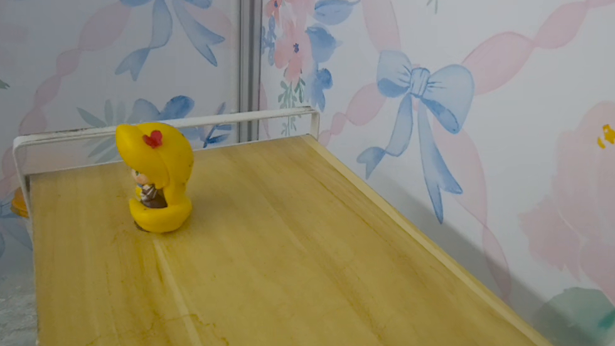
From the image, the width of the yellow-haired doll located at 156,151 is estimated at 3 cm.
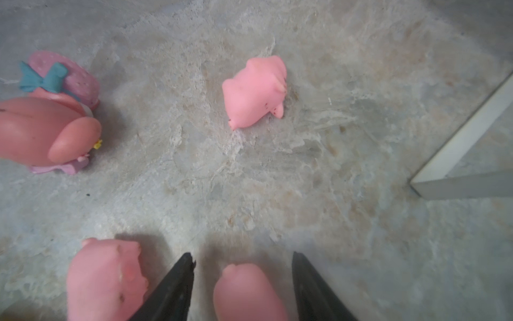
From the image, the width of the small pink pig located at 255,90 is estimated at 4 cm.
